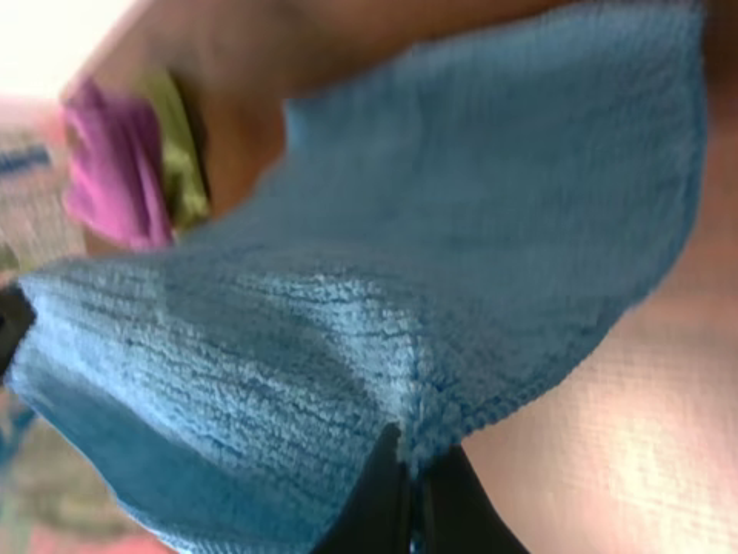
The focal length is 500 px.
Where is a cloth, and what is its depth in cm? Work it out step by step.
Pixel: (113, 200)
Opposite edges: (70, 171), (162, 160)
Size in the image = √((162 - 70)² + (171 - 160)²) = 93 px
Physical size ≈ 9.1 cm
Depth = focal length × physical size / size in the image = 500 × 9.1 / 93 = 48.9 cm
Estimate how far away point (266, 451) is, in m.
0.152
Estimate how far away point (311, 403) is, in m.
0.147
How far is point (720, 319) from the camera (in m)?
0.204
